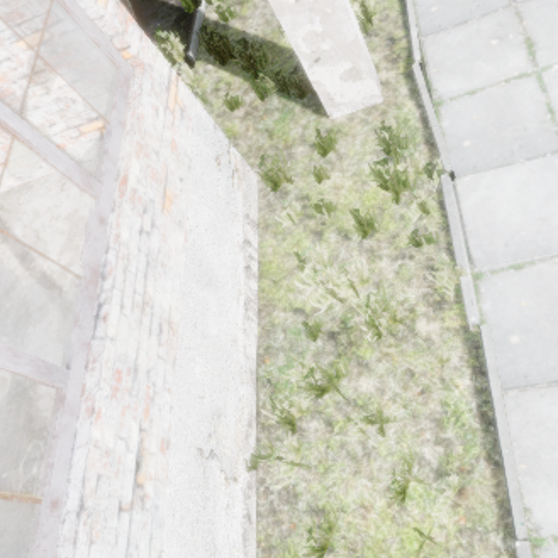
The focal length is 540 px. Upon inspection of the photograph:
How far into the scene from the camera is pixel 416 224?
4.87m

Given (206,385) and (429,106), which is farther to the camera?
(429,106)

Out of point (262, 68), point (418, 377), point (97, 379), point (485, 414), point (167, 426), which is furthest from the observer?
point (262, 68)

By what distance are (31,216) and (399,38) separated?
4.32m

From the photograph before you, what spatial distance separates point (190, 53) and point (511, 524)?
6688mm

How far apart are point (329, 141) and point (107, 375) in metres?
3.40

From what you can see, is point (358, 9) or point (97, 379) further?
point (358, 9)

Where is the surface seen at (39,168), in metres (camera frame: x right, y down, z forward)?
(-2.30, -1.07, 5.49)

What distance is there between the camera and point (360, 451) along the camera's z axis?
4201 millimetres

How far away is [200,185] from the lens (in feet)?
15.7

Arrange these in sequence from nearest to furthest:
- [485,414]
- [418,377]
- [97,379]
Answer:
1. [97,379]
2. [485,414]
3. [418,377]

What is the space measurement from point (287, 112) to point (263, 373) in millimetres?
3107

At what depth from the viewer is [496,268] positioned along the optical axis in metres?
4.36

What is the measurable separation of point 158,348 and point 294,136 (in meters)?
3.28

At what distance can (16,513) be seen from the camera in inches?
153

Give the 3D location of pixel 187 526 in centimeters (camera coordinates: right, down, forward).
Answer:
(-57, 159, 354)

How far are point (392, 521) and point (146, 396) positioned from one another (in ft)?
6.52

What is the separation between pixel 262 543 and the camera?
4236 millimetres

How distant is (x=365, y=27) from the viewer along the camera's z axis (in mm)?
6159

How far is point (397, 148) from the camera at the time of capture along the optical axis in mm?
4805

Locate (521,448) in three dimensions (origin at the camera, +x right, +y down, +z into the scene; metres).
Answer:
(1.72, 1.20, 3.70)

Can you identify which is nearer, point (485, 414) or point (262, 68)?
point (485, 414)

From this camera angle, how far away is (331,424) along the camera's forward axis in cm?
441
